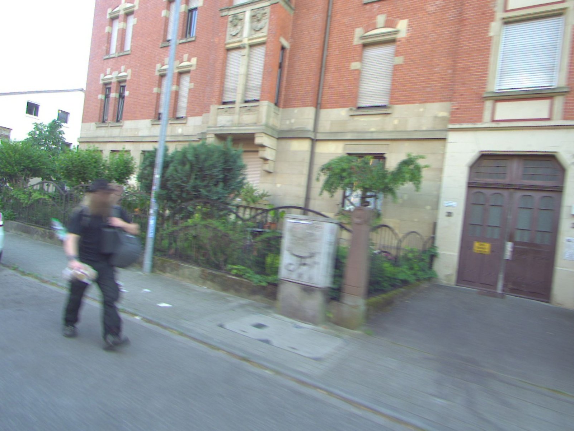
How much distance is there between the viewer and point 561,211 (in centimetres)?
862

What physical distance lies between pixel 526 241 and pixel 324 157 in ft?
21.9

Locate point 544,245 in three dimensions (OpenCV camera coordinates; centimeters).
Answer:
(671, 75, 877)

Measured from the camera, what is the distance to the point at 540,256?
8.78 meters

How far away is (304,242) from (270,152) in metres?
8.17

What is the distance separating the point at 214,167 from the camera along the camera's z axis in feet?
22.4

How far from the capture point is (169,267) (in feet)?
24.3

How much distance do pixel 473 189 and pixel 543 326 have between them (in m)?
4.58

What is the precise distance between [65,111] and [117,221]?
40965 mm

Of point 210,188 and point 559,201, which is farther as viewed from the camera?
point 559,201

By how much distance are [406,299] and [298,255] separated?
10.9 ft

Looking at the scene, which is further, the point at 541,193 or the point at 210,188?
the point at 541,193

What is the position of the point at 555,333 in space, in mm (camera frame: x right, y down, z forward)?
(4716, 1990, 5870)

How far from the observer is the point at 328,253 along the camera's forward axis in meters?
5.09

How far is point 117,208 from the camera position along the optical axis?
13.0 ft

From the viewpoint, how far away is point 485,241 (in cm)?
954

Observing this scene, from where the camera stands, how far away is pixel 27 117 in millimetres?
35029

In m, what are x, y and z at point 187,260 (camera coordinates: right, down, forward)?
(-2.03, 0.89, 7.38)

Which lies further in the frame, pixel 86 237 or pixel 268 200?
pixel 268 200

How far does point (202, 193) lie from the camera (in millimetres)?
7106

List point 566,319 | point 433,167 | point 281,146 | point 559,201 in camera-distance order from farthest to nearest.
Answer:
point 281,146 → point 433,167 → point 559,201 → point 566,319

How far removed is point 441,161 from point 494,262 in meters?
3.13

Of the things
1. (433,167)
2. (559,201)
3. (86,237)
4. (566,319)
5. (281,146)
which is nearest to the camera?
(86,237)
